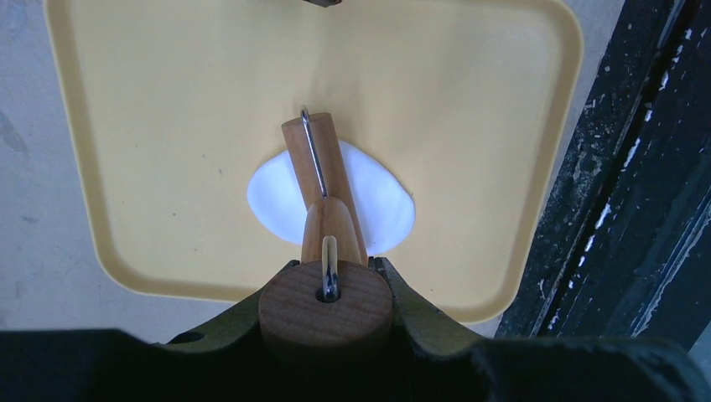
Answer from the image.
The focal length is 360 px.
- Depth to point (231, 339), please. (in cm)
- That's 7.1 cm.
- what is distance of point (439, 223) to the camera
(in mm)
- 256 mm, roughly.
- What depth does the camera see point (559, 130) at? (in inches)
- Point (559, 130) sits about 8.8 in away.
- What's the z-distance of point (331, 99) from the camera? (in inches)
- The camera is 8.9 in from point (331, 99).
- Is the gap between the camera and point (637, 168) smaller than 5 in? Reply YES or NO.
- NO
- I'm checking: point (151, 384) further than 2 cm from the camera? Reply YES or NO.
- YES
